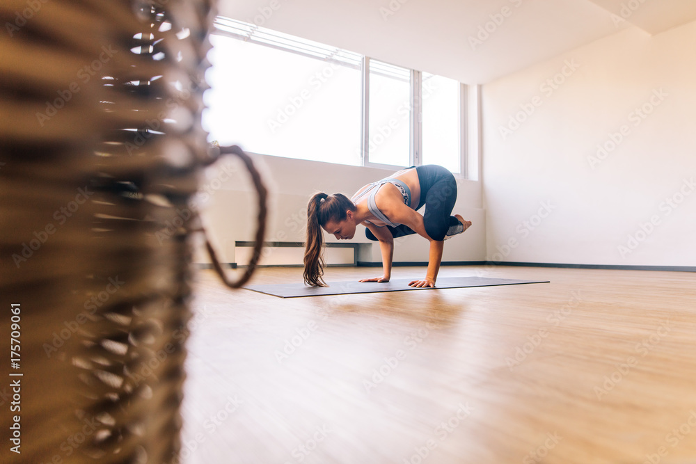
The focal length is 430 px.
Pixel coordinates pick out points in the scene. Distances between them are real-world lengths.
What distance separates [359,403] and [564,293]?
1748mm

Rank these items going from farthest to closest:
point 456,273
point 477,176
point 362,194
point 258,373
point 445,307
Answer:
point 477,176 > point 456,273 > point 362,194 > point 445,307 > point 258,373

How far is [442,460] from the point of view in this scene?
0.40 metres

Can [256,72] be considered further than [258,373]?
Yes

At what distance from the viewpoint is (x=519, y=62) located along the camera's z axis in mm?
5258

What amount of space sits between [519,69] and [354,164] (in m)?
2.53

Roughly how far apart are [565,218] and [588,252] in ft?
1.55

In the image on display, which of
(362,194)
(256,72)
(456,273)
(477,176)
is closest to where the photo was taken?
(362,194)

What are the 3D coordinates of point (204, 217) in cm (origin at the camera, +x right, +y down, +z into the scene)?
(-7, -1, 20)

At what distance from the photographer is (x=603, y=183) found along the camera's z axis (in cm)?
462

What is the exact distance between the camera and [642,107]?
432cm

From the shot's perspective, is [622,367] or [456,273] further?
[456,273]

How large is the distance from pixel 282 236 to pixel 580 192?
132 inches

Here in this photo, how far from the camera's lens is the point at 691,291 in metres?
2.14

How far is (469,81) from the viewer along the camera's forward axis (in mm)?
5891

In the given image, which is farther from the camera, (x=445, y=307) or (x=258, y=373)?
(x=445, y=307)

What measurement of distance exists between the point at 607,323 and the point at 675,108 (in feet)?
13.3

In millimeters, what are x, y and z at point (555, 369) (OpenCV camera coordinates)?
(349, 230, 718)

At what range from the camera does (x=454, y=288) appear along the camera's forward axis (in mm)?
2195

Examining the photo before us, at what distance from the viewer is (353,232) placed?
233cm

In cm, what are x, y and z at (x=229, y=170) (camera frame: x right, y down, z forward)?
(-112, -58, 403)

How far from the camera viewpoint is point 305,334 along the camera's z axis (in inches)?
39.1

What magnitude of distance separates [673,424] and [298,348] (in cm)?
60
